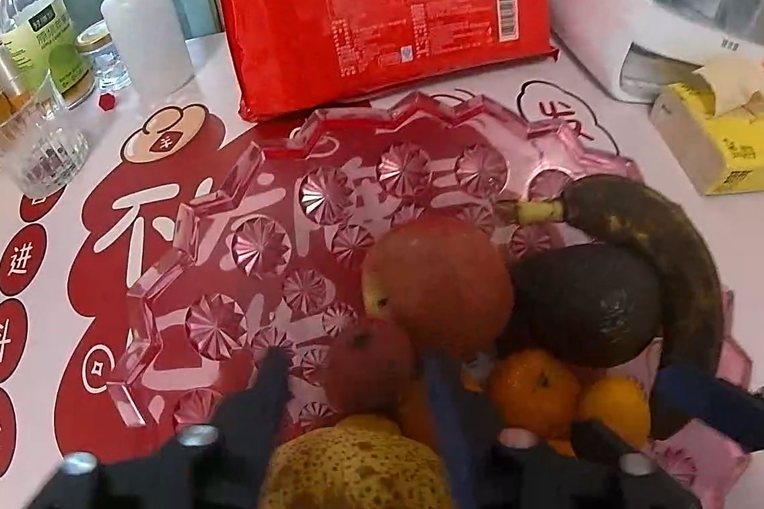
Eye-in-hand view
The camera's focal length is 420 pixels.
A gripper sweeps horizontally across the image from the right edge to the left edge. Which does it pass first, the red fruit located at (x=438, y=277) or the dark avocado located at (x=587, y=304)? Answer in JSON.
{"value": "the dark avocado"}
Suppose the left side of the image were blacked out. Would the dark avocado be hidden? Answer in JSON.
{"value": "no"}
